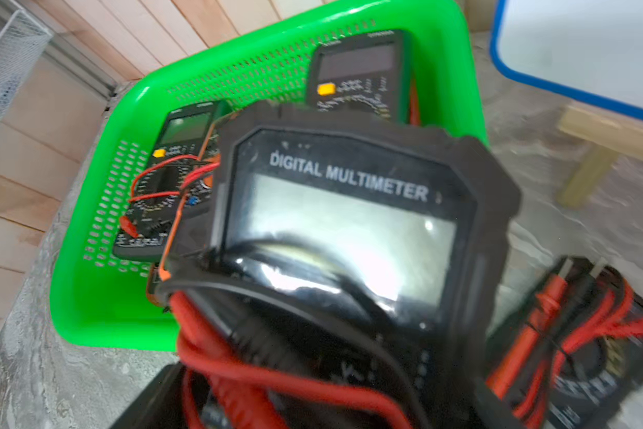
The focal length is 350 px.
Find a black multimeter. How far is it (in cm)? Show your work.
Pixel: (358, 68)
Endpoints: (308, 74), (408, 76)
Size in the image = √((408 − 308)² + (76 − 74)²) = 100 px
Actual size ≈ 8.2 cm
Distance from the camera = focal length × actual size ÷ size in the image = 350 × 8.2 ÷ 100 = 28.7 cm
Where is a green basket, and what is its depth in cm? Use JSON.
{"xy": [251, 68], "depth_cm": 36.1}
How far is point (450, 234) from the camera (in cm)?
7.5
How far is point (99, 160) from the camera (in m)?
0.377
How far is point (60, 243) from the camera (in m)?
0.519
